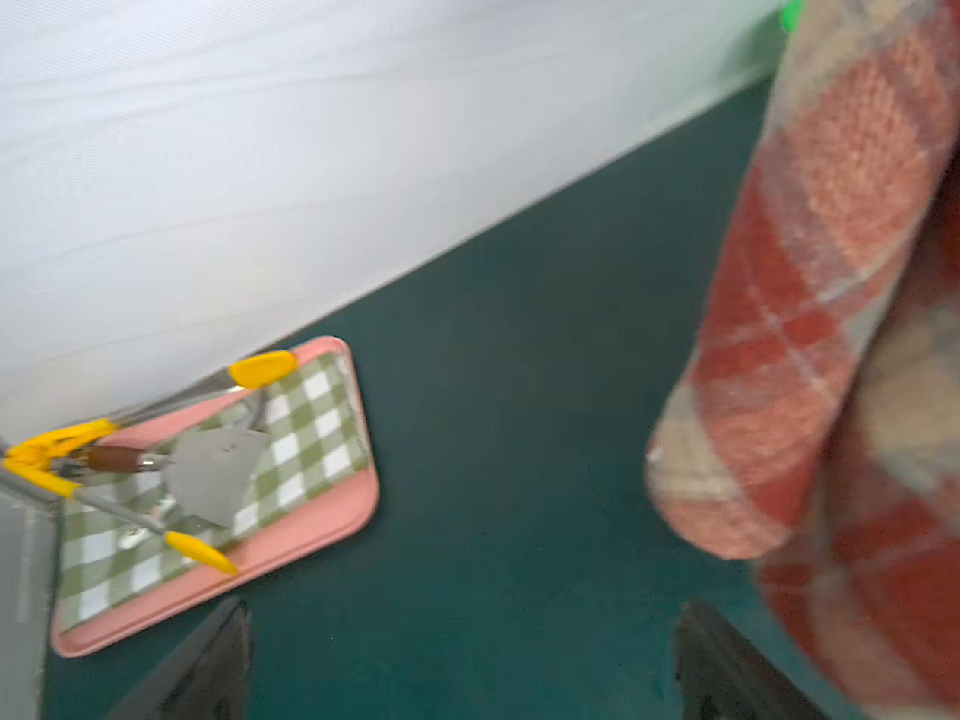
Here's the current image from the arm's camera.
<question>How far are you from the pink tray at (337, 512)? Measure from the fingertips.
(A) 241 millimeters
(B) 152 millimeters
(C) 96 millimeters
(D) 382 millimeters</question>
<answer>D</answer>
<question>Is the green checked cloth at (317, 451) within a radius of 700 millimeters around the gripper fingertips?
(A) Yes
(B) No</question>
<answer>A</answer>
